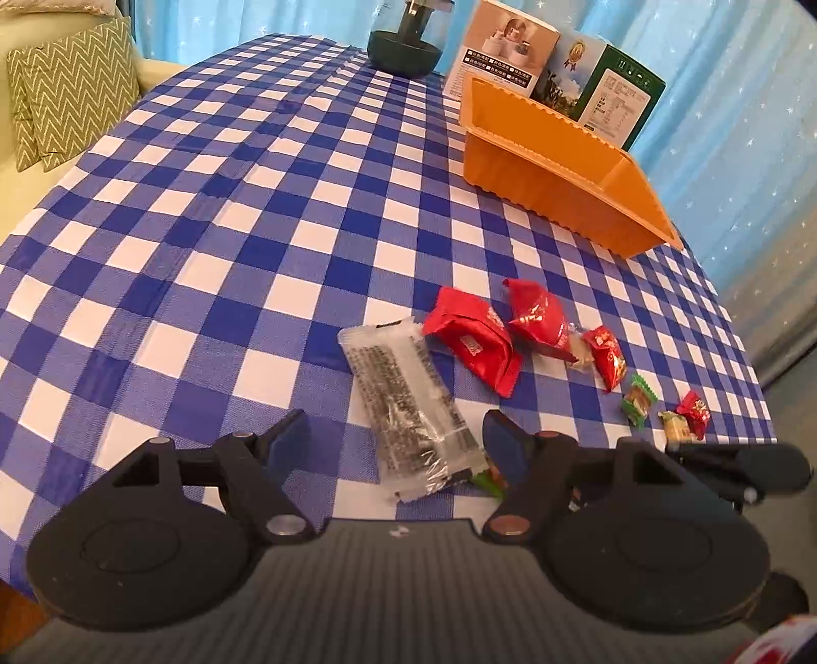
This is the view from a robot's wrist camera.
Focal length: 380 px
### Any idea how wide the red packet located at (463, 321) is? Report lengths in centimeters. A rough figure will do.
~3 centimeters

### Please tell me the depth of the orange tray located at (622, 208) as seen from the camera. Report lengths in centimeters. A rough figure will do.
~30 centimeters

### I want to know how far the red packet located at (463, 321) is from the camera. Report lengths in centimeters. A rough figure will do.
~20 centimeters

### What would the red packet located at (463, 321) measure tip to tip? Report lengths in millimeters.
~63 millimeters

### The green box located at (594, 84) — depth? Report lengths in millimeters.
~408 millimeters

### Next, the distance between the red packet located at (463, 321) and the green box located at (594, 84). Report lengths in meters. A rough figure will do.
~0.46 meters

